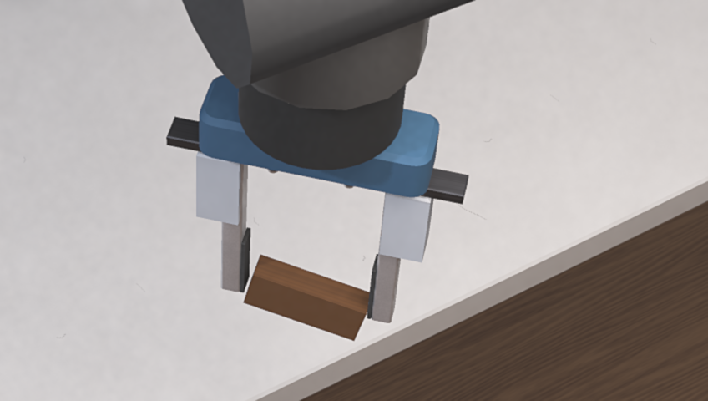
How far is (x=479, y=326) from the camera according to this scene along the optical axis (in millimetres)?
1859

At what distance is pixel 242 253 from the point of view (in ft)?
2.813

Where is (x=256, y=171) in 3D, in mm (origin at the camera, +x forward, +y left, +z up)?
(1193, 63, 19)

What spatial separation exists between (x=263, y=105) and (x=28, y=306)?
1.416 ft

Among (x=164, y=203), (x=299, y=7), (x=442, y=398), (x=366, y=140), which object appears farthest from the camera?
(x=442, y=398)

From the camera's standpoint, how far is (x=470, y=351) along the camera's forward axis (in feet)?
6.044

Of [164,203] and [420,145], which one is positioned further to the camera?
[164,203]

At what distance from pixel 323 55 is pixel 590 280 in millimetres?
1236

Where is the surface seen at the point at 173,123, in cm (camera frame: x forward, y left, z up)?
(81.5, 8.0, 3.4)

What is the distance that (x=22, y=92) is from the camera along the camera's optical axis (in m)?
1.232

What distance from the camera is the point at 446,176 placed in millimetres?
803

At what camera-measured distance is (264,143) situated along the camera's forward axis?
2.505ft

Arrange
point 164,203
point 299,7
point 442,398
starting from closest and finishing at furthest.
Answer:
point 299,7, point 164,203, point 442,398

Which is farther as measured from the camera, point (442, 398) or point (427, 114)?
point (442, 398)

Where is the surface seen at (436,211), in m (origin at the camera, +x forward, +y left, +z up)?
(1.174, -0.053, -0.007)

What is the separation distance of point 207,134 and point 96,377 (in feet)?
1.166

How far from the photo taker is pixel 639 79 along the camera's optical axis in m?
1.236

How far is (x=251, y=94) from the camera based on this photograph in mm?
752

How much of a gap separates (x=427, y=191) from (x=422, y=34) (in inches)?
3.57

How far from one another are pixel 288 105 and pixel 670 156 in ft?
1.692

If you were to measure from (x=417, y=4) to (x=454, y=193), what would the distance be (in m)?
0.132

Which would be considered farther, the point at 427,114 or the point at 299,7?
the point at 427,114

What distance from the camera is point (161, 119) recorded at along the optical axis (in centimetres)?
121.9
